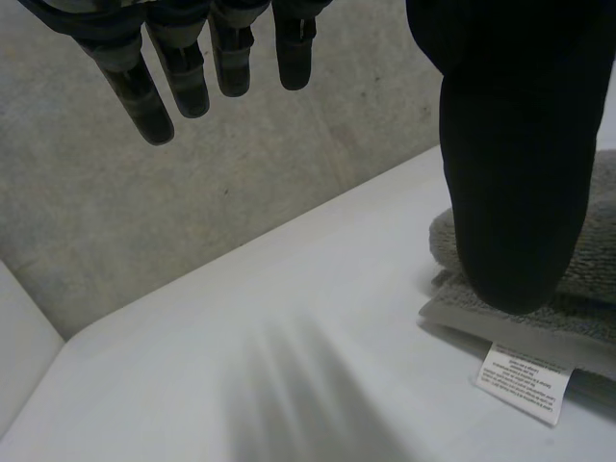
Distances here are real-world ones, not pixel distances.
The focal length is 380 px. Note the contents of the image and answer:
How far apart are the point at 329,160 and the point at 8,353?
1.872 ft

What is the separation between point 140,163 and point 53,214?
15.7 cm

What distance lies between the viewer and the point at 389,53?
2.308 feet

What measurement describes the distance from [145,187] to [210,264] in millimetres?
169

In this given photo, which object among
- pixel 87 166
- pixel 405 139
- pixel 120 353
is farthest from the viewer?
pixel 405 139

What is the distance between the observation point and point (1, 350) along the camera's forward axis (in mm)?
485

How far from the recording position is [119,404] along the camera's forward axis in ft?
1.205

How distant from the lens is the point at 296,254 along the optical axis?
54.0cm

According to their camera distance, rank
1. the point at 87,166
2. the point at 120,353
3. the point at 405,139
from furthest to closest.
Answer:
the point at 405,139, the point at 87,166, the point at 120,353

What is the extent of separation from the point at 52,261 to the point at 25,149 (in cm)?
17.9

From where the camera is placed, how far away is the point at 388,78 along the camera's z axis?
0.713 meters

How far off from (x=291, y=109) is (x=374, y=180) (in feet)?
0.670

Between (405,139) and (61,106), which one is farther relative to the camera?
(405,139)

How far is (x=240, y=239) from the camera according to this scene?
2.278 feet

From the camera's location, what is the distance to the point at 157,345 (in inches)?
17.94

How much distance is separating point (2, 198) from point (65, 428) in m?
0.395

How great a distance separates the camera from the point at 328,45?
66.8cm

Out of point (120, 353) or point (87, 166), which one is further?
point (87, 166)

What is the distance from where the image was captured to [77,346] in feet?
1.876

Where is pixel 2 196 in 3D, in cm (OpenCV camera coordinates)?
(-47.0, -5.7, 57.4)

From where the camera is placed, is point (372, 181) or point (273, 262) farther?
point (372, 181)

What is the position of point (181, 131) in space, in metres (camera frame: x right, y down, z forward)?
(-0.212, -0.171, 0.627)

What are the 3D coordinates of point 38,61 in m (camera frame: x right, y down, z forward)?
(-0.397, -0.255, 0.551)
